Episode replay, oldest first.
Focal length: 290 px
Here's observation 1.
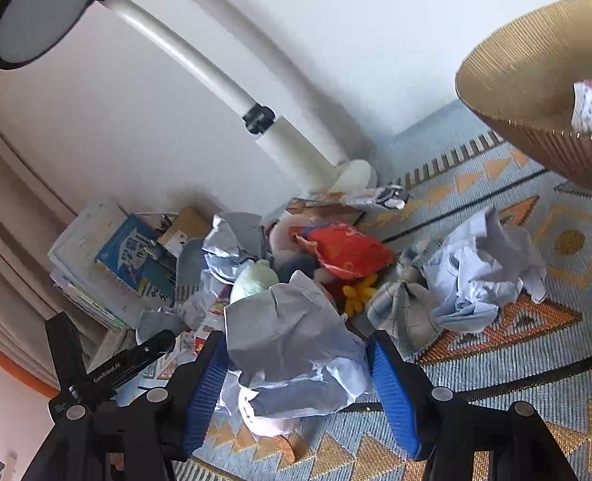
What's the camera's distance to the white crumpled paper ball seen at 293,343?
10 cm
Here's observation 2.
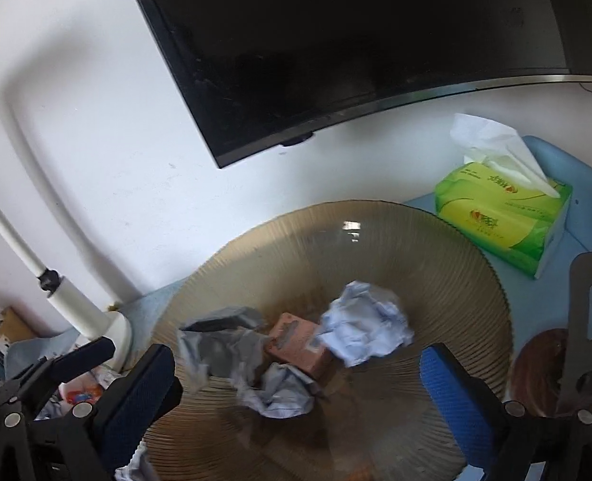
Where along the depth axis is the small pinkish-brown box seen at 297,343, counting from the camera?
23 cm
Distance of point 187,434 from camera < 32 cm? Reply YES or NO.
YES
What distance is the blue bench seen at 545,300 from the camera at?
20 cm
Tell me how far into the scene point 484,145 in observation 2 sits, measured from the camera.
24 cm
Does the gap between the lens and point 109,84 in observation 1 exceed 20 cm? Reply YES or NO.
YES
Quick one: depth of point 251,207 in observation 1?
52 cm
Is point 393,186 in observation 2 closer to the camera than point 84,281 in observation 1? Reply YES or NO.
YES
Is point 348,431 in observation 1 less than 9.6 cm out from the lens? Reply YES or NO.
NO
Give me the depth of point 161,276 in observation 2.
40 cm
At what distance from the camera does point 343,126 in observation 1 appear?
36 cm
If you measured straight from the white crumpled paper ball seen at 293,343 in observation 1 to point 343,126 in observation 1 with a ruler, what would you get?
33 cm
